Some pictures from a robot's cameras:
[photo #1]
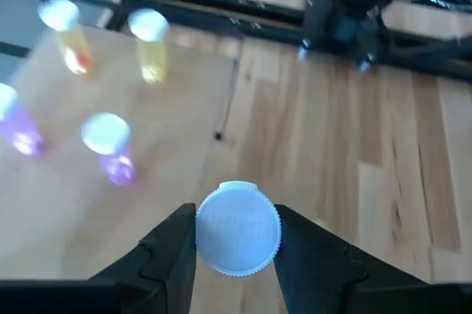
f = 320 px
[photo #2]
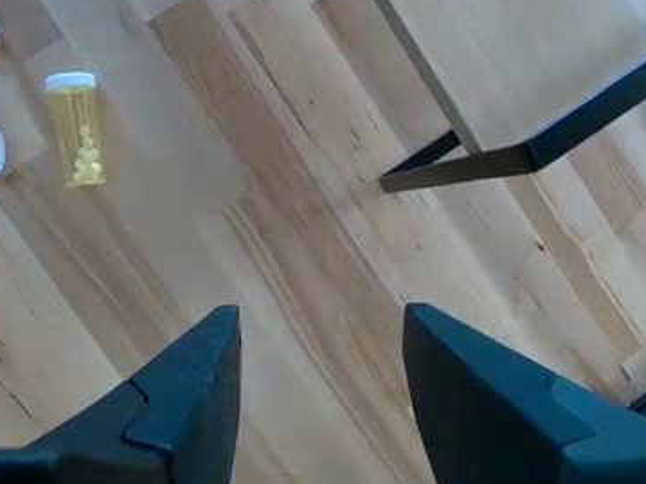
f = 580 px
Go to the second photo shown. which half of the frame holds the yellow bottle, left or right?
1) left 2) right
1) left
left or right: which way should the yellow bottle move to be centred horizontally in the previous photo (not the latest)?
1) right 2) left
1) right
